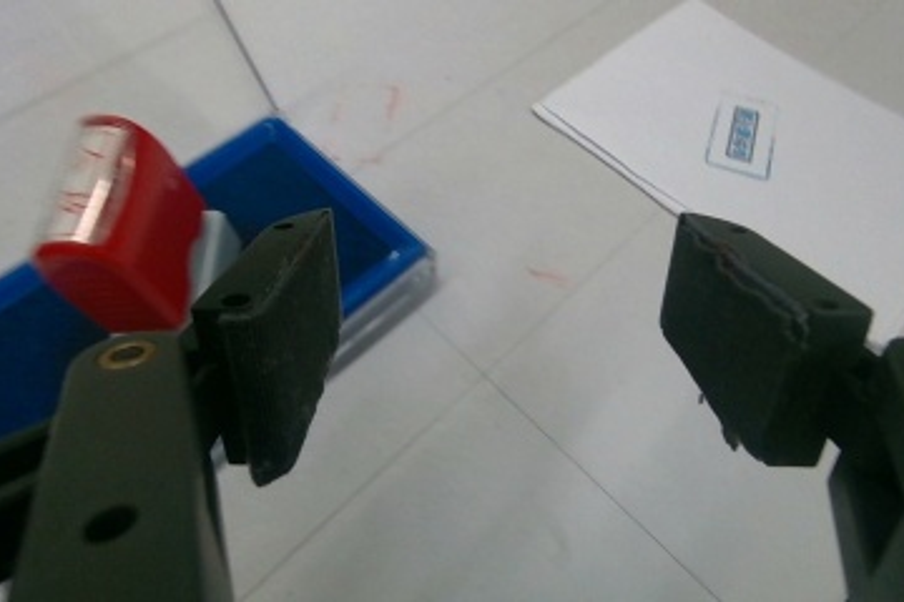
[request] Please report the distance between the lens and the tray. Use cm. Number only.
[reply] 17
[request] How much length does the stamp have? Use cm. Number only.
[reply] 5
